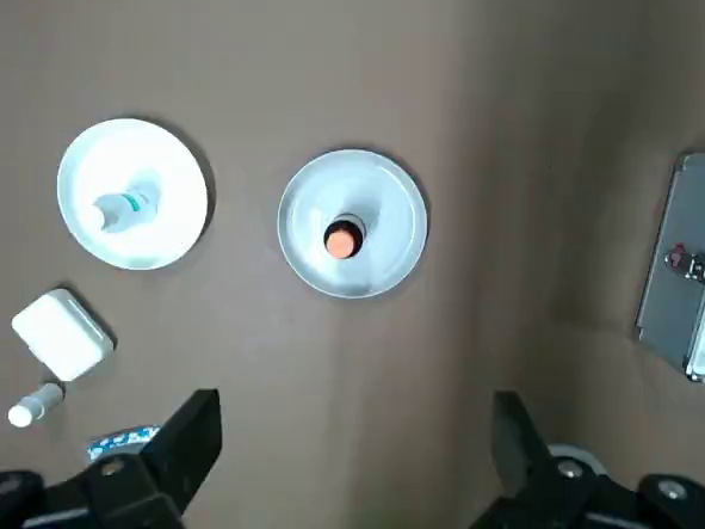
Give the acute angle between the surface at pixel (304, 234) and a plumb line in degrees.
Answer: 83
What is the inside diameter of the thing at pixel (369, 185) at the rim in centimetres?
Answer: 17.1
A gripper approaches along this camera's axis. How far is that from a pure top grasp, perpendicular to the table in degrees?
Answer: 13
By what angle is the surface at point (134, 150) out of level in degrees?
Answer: 5
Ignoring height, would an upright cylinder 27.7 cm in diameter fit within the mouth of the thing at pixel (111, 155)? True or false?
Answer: false
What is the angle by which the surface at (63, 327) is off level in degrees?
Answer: 5
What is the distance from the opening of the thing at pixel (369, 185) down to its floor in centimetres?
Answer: 1.2
